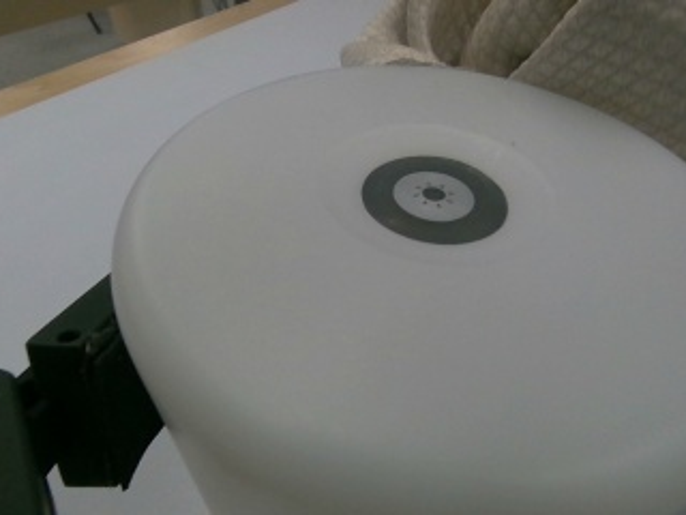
range the white round container at x=455, y=290 to the point at x=281, y=61: 15 inches
the point at x=528, y=211 ↔ the point at x=226, y=466 distance: 2 inches
viewer distance to the point at x=436, y=74: 4 inches
distance to the point at x=281, y=61 minus distance to the point at x=537, y=82: 11 inches
